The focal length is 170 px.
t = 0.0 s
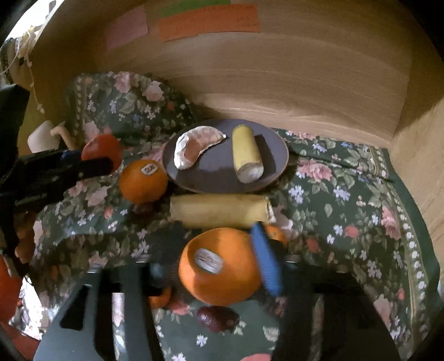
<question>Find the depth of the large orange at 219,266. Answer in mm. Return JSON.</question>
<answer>{"estimate_mm": 99}</answer>
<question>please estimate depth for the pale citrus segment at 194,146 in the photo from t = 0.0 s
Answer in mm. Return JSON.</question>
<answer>{"estimate_mm": 265}</answer>
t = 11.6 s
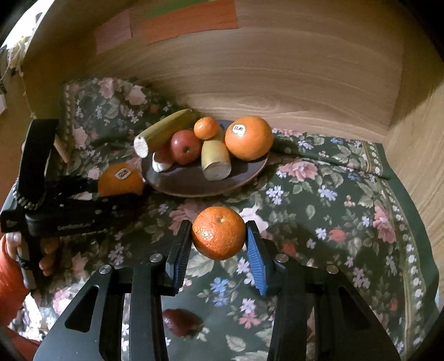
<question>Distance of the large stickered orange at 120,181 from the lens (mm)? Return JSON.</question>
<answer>{"estimate_mm": 176}</answer>
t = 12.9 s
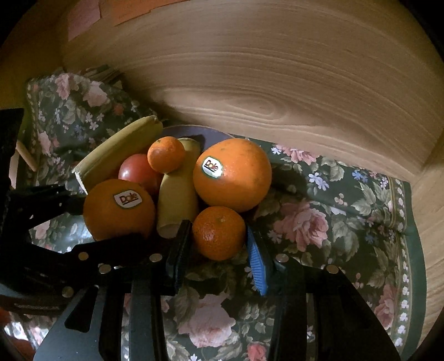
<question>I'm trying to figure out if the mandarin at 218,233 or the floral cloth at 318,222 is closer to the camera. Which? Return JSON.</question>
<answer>{"estimate": "mandarin"}</answer>
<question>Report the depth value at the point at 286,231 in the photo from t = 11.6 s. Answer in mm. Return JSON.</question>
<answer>{"estimate_mm": 167}</answer>
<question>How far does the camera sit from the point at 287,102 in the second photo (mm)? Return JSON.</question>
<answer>{"estimate_mm": 271}</answer>
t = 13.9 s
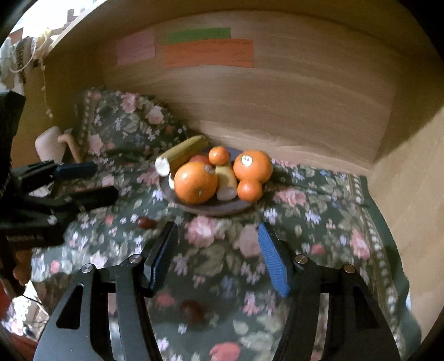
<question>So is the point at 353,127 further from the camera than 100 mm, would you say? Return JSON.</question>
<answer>{"estimate": true}</answer>
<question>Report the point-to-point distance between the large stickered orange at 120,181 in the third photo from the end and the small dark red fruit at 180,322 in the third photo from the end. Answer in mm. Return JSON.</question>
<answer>{"estimate_mm": 160}</answer>
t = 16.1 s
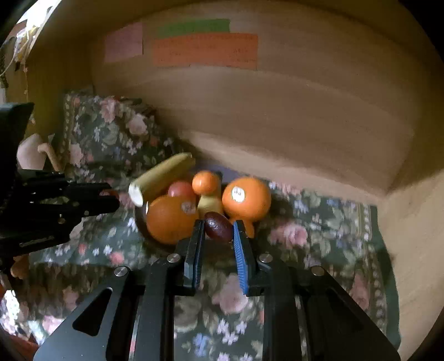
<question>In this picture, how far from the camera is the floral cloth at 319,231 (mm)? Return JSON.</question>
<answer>{"estimate_mm": 233}</answer>
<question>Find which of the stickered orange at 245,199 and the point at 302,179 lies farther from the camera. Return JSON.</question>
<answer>{"estimate": "point at 302,179"}</answer>
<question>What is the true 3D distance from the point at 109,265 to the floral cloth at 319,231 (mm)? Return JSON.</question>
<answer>{"estimate_mm": 313}</answer>
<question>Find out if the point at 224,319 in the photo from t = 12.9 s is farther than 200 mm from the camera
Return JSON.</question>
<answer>{"estimate": false}</answer>
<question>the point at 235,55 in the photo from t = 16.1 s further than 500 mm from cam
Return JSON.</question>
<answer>{"estimate": false}</answer>
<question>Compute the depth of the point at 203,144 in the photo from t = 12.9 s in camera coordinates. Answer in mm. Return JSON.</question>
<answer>{"estimate_mm": 210}</answer>
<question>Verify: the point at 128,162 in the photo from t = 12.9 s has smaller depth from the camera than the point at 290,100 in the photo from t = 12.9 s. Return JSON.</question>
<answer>{"estimate": true}</answer>
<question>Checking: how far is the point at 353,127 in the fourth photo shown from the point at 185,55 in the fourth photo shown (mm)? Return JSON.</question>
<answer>{"estimate_mm": 395}</answer>
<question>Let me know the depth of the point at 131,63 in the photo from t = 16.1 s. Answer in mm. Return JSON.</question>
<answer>{"estimate_mm": 279}</answer>
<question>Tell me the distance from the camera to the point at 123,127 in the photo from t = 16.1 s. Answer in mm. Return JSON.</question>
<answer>{"estimate_mm": 268}</answer>
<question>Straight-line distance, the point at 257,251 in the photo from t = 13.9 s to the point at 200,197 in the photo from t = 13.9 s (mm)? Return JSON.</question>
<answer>{"estimate_mm": 107}</answer>
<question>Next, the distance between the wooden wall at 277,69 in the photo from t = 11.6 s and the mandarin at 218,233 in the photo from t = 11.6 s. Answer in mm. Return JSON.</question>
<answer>{"estimate_mm": 282}</answer>
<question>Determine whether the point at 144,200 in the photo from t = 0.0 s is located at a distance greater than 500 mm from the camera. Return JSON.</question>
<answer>{"estimate": false}</answer>
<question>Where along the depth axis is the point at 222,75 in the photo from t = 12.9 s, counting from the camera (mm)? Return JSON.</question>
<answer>{"estimate_mm": 186}</answer>
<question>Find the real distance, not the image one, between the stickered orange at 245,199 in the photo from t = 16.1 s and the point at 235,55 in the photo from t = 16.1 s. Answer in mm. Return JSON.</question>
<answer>{"estimate_mm": 222}</answer>
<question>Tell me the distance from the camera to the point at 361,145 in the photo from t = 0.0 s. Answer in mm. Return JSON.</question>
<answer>{"estimate_mm": 253}</answer>
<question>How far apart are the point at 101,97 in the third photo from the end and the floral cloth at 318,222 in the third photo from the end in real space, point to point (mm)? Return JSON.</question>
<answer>{"estimate_mm": 326}</answer>
